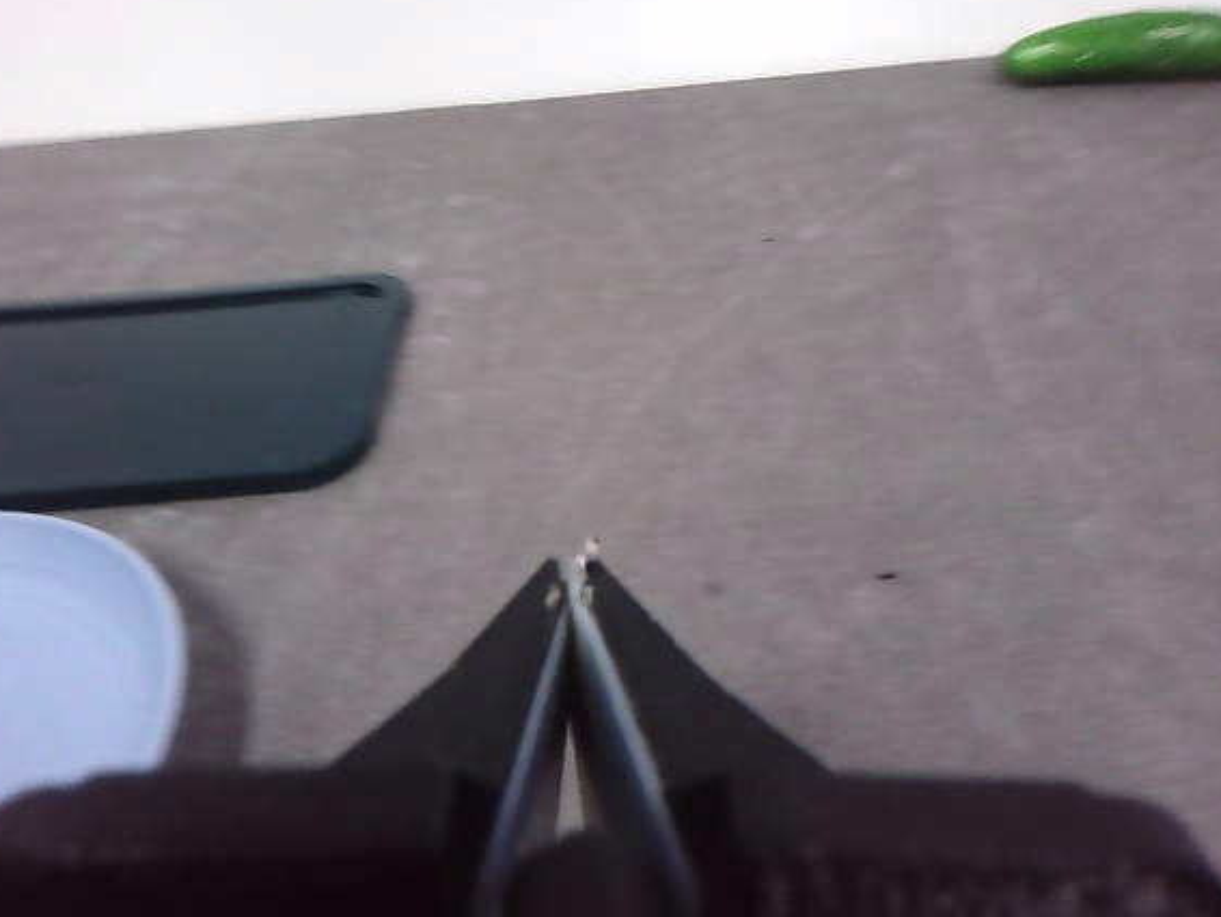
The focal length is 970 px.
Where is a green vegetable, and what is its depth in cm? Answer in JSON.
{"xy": [1127, 46], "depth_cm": 63.5}
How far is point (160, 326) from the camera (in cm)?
46.2
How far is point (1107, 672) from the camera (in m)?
0.26
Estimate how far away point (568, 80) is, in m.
0.74
